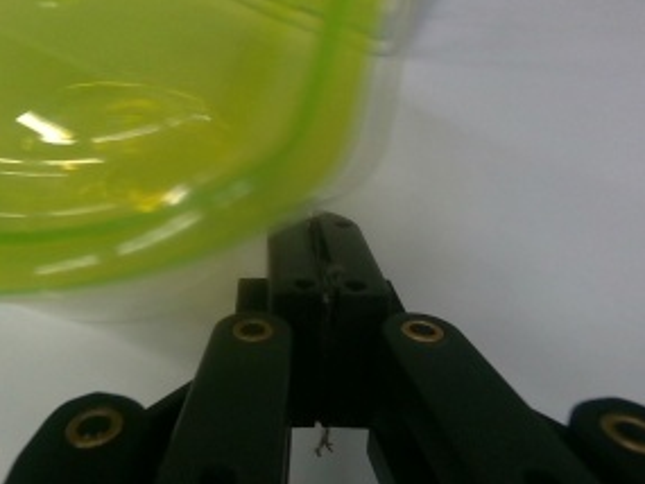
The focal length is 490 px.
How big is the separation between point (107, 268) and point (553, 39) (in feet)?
0.536

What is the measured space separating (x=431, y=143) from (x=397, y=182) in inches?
0.73

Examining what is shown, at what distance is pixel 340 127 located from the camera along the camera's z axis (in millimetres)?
136

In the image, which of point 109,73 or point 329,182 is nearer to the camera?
point 329,182

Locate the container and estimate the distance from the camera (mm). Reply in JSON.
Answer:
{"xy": [118, 130], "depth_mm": 130}

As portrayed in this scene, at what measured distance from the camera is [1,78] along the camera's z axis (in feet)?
0.462

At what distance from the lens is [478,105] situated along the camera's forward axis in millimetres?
159

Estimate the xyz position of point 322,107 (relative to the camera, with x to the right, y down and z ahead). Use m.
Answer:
(0.000, -0.038, 0.140)

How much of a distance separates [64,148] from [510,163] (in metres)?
0.126

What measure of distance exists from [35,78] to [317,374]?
0.131 meters

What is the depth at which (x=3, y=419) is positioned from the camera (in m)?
0.096

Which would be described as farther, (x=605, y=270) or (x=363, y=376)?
(x=605, y=270)

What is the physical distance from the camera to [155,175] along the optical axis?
0.120 metres

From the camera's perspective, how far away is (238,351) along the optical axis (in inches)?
2.69

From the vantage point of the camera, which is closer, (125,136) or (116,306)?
(116,306)

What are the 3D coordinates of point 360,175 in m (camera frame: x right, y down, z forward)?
(0.010, -0.018, 0.133)

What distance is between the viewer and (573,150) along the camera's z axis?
156 millimetres

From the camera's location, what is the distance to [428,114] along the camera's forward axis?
0.505ft
